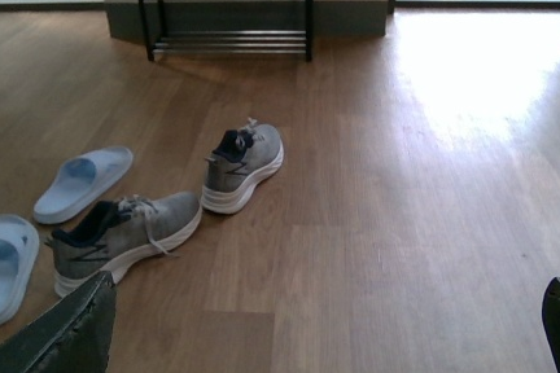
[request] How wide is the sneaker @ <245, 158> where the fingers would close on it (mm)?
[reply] About 98 mm.
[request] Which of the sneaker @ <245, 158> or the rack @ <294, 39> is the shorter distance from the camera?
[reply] The sneaker.
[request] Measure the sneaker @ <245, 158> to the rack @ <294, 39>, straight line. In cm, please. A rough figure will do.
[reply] About 85 cm.
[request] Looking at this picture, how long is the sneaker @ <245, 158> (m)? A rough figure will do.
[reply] About 0.20 m.
